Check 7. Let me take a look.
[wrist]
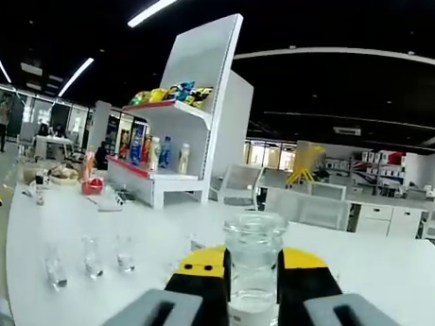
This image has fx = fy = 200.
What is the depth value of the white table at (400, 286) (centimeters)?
30cm
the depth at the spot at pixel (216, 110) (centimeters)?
119cm
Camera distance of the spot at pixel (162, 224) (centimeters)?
78cm
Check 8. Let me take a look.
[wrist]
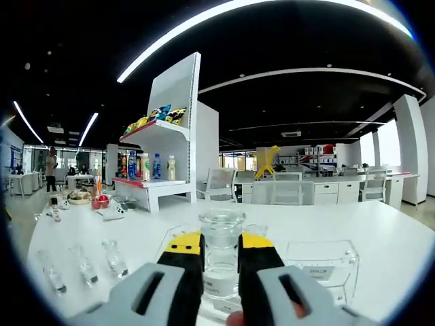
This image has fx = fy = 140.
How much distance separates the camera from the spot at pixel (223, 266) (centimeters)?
10cm
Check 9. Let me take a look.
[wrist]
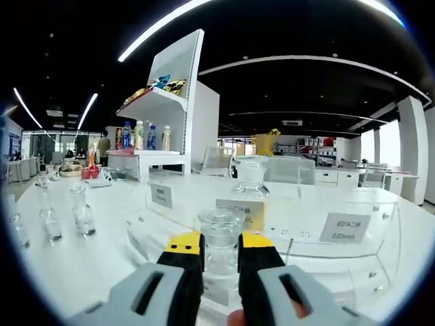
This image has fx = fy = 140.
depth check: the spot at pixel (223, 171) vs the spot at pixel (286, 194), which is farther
The spot at pixel (223, 171)
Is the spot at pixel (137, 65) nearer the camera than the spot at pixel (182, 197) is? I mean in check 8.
No
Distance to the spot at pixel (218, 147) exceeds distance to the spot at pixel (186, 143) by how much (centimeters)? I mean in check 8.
278cm
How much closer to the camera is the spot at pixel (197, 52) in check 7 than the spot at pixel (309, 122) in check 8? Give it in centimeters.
288cm
